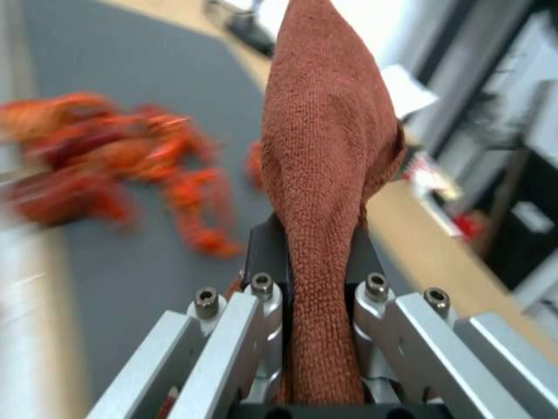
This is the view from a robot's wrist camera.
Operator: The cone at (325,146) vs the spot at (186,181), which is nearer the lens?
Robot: The cone at (325,146).
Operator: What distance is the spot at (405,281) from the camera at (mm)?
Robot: 422 millimetres.
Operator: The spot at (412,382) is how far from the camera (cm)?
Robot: 7.0 centimetres.
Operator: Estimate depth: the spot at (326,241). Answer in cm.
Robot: 10.1 centimetres.
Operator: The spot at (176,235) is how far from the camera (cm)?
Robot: 27.8 centimetres.
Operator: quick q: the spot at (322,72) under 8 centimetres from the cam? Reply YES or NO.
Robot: NO.
